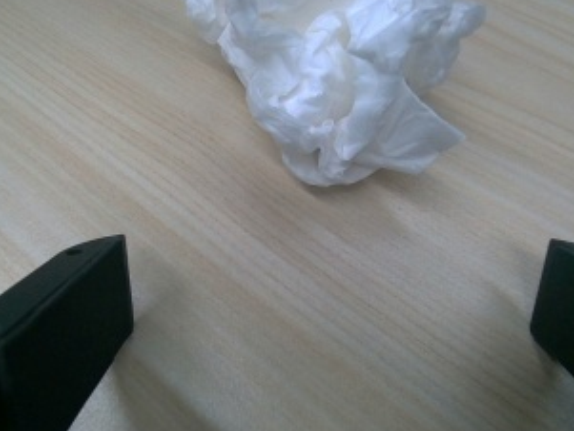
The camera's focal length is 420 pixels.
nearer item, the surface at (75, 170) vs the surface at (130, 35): The surface at (75, 170).
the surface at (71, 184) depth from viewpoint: 11.4 cm.
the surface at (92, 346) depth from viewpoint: 6.7 cm.
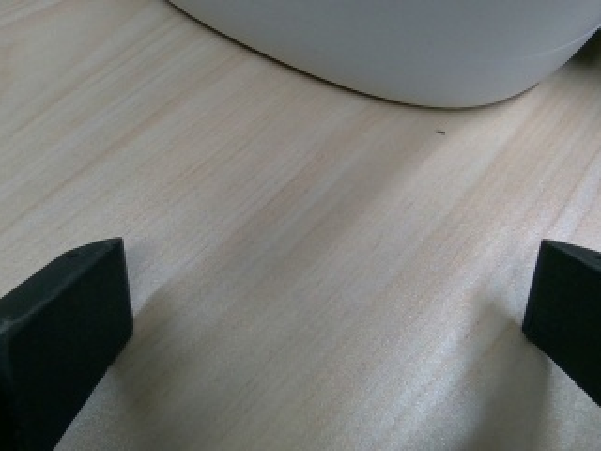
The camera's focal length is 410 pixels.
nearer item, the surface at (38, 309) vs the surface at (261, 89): The surface at (38, 309).
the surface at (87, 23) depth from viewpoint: 14.6 cm.
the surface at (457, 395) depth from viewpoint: 9.2 cm.
